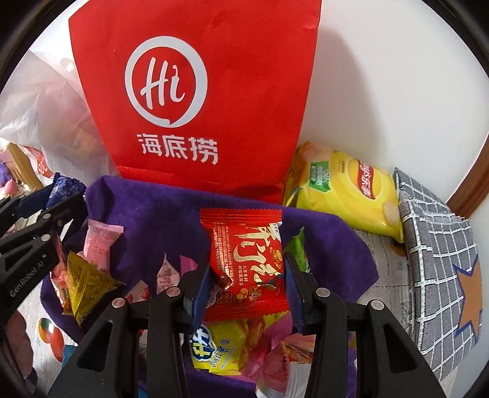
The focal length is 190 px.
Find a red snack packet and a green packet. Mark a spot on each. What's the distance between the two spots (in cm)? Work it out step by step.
Red snack packet: at (247, 263), depth ≈ 10.0 cm
Green packet: at (296, 245), depth ≈ 13.5 cm
Gap across the image ≈ 3.6 cm
Depth gap = 13.5 - 10.0 = 3.5 cm
Total distance = √(gap across the image² + depth gap²) = √(3.6² + 3.5²) = 5.0 cm
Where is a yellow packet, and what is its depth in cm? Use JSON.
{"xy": [326, 180], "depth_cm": 20.4}
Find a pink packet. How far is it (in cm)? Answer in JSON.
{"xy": [101, 235], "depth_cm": 17.4}
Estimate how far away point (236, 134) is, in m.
0.14
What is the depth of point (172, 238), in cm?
20.0
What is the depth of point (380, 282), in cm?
17.3
